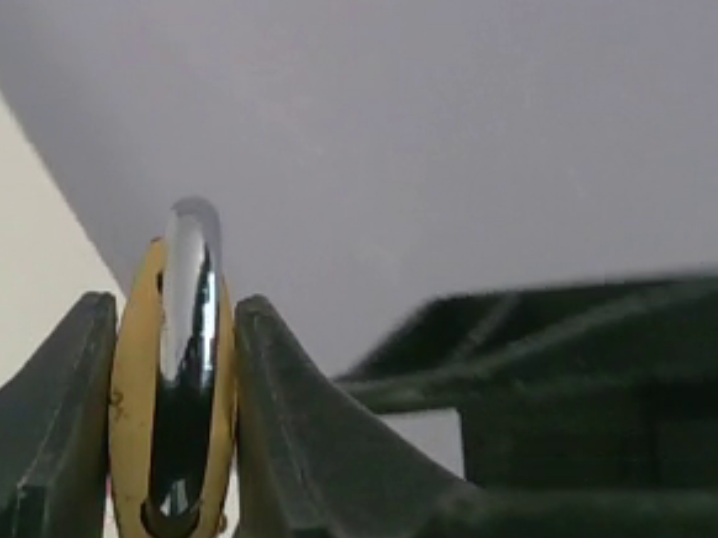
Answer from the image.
### I want to know how far the spot at (494, 302) is from the camera. [centimeters]
Looks like 25.7 centimetres.

### Looking at this photo, what's the depth of the spot at (38, 292), in centimeters?
Roughly 52.9 centimetres from the viewpoint.

### Am I right that the spot at (618, 97) is closer to the camera than the spot at (181, 413), or not?
no

### Work out how far the spot at (181, 413) is from the spot at (38, 292). [centimeters]
Around 46.0 centimetres.

